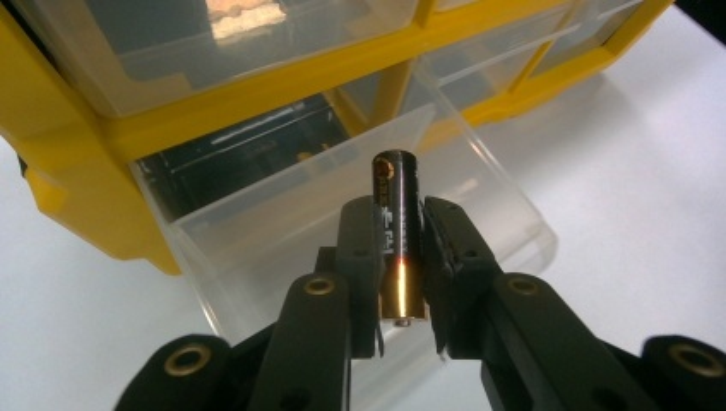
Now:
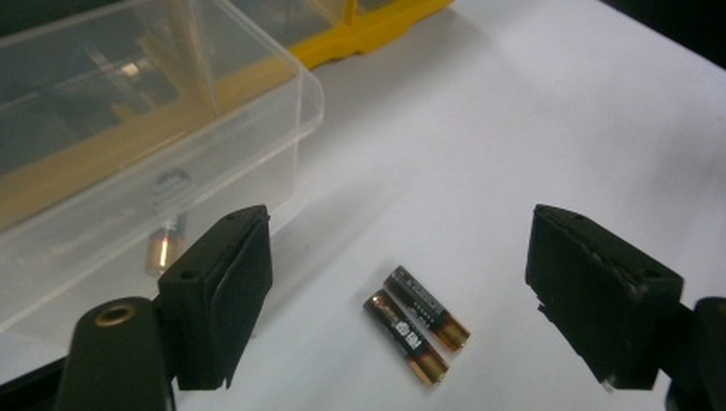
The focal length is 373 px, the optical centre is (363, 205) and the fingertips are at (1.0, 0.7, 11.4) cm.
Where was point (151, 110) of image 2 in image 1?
[335, 168]
